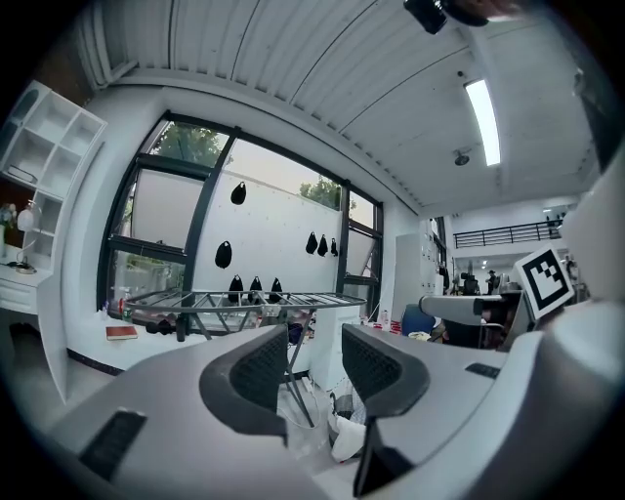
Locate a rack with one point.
(244,301)

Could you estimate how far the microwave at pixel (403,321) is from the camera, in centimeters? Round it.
Not in the image.

